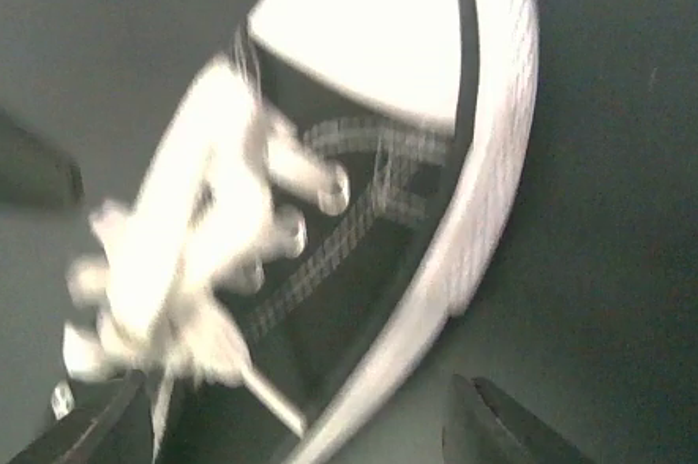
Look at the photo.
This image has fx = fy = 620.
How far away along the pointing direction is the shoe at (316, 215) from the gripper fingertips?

About 60 mm.

